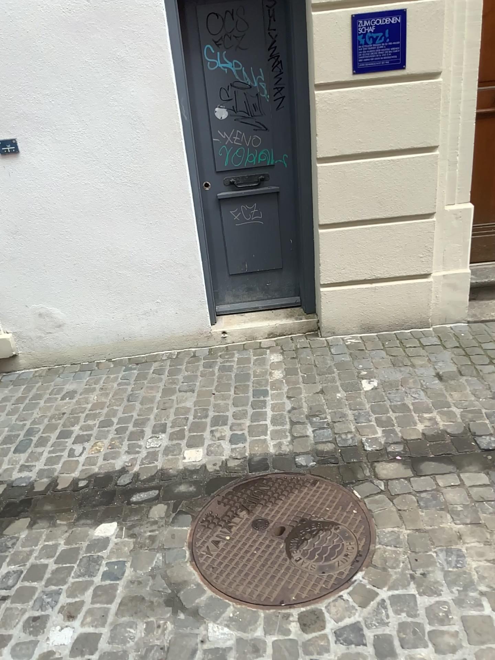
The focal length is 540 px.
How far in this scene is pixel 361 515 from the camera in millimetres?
2131

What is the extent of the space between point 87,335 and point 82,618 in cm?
201

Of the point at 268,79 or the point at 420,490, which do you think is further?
the point at 268,79

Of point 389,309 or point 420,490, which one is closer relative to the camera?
point 420,490

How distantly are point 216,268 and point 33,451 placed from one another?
1591 millimetres

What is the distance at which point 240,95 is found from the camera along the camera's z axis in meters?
3.18

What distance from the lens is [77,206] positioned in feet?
10.5

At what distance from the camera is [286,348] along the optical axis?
11.2 ft

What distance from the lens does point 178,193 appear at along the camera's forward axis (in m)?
3.17

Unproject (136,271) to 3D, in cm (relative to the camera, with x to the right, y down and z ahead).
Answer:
(-68, -32, 336)

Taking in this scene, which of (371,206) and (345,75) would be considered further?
(371,206)

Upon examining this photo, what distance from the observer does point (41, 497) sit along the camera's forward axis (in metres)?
2.48

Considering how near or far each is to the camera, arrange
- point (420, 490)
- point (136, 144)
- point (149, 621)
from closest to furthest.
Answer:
1. point (149, 621)
2. point (420, 490)
3. point (136, 144)

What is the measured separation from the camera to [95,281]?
11.1 feet

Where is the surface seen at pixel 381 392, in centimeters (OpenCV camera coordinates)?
(72, 37, 290)

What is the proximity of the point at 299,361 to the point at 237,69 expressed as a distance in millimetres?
1731

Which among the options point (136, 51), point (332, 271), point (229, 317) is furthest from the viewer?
point (229, 317)

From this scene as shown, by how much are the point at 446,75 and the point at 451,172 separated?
528mm

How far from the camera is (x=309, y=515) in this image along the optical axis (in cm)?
217

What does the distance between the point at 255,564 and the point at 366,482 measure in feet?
2.04

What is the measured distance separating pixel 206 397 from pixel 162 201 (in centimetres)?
117

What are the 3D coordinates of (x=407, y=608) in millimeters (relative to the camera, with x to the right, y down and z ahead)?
(507, 900, 1712)

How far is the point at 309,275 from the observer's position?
3645 mm
